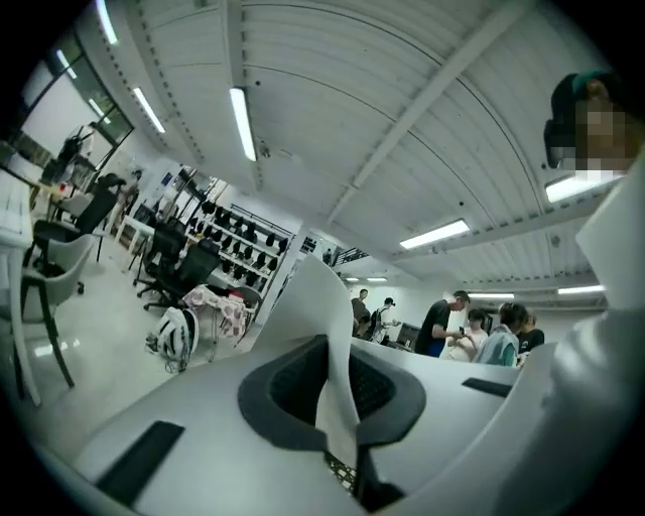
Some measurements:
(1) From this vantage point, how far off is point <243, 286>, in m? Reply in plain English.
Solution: 2.5 m.
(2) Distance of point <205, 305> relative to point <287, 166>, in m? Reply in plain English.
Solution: roughly 2.6 m
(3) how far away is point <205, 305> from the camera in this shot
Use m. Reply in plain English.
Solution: It's about 1.2 m away.
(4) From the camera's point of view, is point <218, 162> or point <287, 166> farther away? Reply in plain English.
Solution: Point <218, 162> is farther.
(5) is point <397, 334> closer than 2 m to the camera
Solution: nope
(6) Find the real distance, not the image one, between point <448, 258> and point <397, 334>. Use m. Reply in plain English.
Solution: That's roughly 2.6 m.
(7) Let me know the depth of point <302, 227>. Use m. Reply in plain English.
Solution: About 3.6 m.
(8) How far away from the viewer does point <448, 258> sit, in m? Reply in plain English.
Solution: I'd say 2.8 m.
